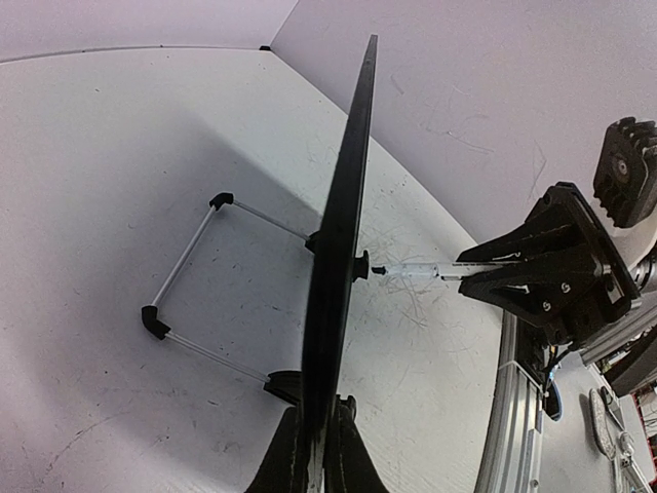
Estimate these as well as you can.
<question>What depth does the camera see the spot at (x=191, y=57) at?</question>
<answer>0.510 metres</answer>
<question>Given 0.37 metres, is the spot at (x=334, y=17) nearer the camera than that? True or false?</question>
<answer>false</answer>
